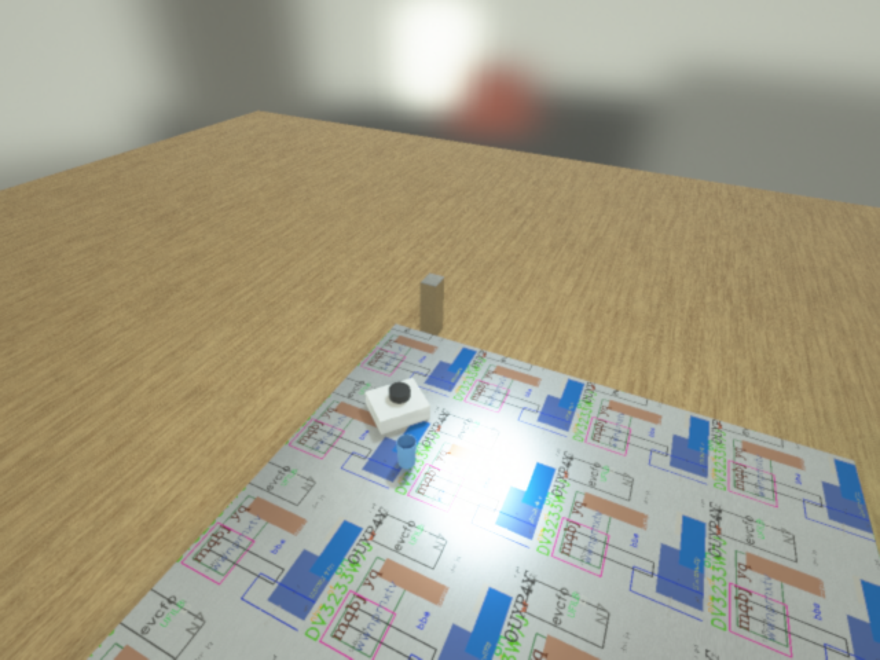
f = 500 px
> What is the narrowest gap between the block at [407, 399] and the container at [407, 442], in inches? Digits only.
2.6
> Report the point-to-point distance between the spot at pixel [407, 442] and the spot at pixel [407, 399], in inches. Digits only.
4.3
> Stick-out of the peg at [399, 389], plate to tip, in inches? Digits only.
0.8
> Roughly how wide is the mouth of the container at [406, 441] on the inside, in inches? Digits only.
1.4
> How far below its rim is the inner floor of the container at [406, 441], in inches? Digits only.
2.2
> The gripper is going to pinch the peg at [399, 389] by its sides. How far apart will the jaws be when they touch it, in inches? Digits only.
1.8
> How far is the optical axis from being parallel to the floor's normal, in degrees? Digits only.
53
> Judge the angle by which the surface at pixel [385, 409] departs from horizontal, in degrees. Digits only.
1
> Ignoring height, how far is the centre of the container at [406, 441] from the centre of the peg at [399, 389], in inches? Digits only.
5.6
